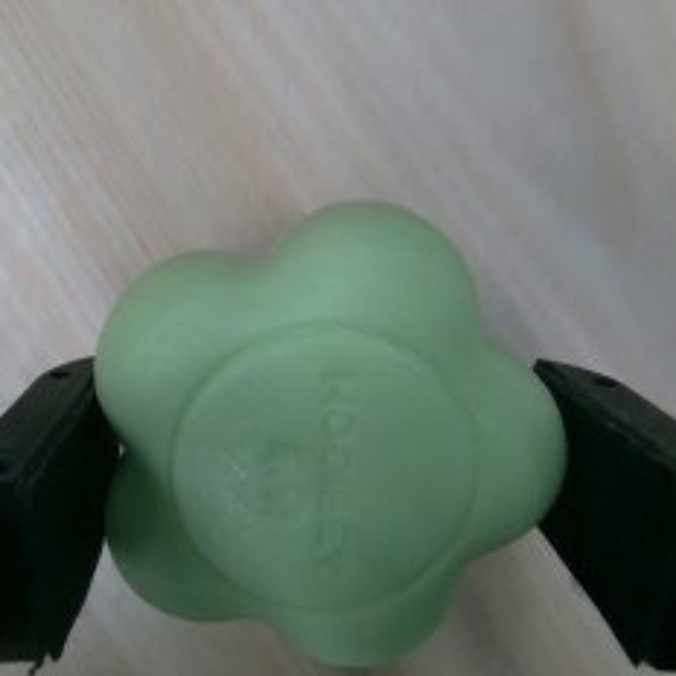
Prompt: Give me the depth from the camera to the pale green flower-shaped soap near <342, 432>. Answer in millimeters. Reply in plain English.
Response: Seen from the camera, the pale green flower-shaped soap near <342, 432> lies at a depth of 70 millimeters.

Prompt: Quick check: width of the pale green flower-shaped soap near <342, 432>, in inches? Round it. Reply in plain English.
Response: The real width of the pale green flower-shaped soap near <342, 432> is roughly 2 inches.

